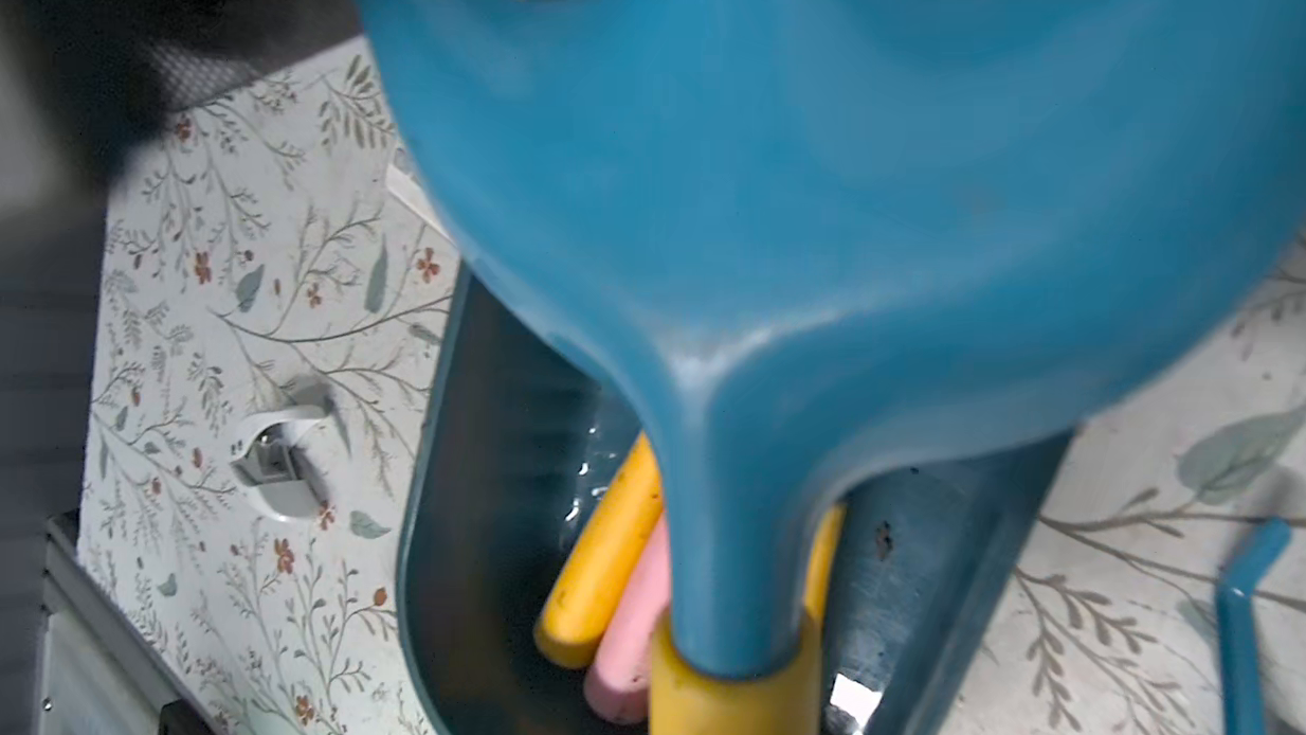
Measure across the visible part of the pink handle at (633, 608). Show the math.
True size ~ 5.9 cm
Edge pixels: (610, 721), (648, 539)
Apparent size = sqrt((648 - 610)**2 + (721 - 539)**2) = 186 px
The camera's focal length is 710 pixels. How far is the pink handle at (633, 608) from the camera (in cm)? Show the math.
Depth = focal length * true size / apparent size = 710 * 5.9 / 186 = 22.5 cm
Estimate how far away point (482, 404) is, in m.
0.22
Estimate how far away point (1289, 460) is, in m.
0.17
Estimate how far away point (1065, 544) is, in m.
0.19
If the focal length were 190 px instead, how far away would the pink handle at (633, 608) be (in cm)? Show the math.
Depth = focal length * true size / apparent size = 190 * 5.9 / 186 = 6.0 cm
